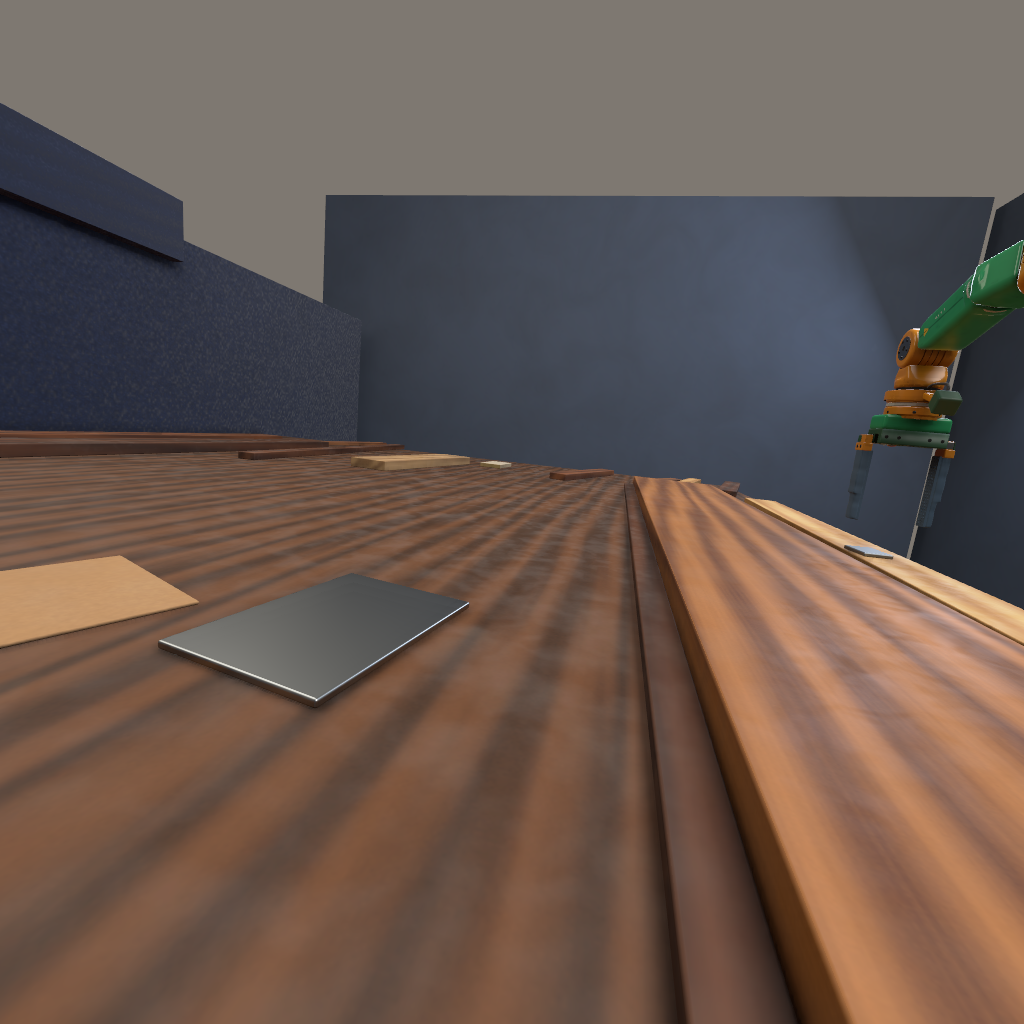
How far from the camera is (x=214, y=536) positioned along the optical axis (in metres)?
0.567

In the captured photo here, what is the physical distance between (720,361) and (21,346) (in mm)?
3205

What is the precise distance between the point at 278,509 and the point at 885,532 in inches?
135.15

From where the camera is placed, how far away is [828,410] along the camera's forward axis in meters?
2.916

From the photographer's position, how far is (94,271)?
1648mm

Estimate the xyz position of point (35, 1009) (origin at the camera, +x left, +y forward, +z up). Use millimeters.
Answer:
(123, 125, -128)

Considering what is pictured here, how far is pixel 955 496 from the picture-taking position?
2741 mm

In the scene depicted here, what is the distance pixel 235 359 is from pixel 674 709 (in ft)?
8.490

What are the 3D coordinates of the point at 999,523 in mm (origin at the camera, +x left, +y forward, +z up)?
(-2421, 2408, -57)

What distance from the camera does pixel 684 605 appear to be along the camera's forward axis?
1.262 feet

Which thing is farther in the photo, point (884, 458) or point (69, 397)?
point (884, 458)

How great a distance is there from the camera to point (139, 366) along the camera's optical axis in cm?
184.3

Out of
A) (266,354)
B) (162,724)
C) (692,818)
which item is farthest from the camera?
(266,354)

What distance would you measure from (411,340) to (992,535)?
352.6cm

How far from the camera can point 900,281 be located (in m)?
2.744

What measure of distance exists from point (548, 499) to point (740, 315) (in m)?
2.505

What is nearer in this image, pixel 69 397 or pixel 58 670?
pixel 58 670

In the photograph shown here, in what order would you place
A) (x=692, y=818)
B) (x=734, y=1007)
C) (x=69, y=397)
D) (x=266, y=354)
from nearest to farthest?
(x=734, y=1007), (x=692, y=818), (x=69, y=397), (x=266, y=354)

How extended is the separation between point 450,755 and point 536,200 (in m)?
3.552

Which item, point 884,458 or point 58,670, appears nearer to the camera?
point 58,670

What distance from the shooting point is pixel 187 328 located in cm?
202.0

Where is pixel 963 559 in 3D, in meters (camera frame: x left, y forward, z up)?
(-2.437, 2.616, -0.256)

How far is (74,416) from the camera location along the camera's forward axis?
1.646 meters
